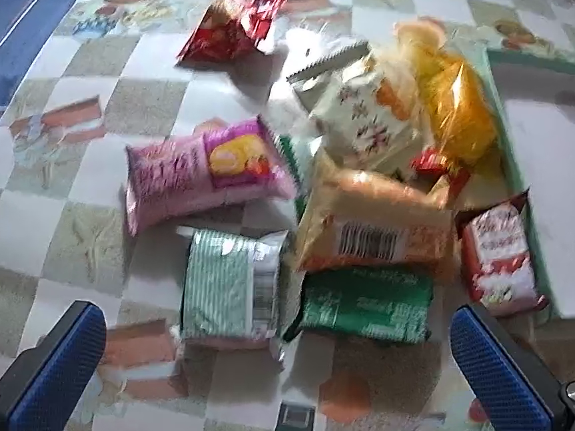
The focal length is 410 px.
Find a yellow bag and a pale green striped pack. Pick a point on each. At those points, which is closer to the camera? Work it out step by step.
Yellow bag: pixel (454, 102), depth ≈ 27.0 cm
Pale green striped pack: pixel (231, 290), depth ≈ 21.7 cm
Depths: 21.7 < 27.0
Answer: pale green striped pack
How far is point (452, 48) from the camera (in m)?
0.351
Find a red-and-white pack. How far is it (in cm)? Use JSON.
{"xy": [501, 257], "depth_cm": 21.7}
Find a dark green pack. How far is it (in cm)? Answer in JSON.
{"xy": [368, 307], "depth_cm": 21.2}
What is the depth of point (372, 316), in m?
0.209
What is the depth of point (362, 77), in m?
0.257
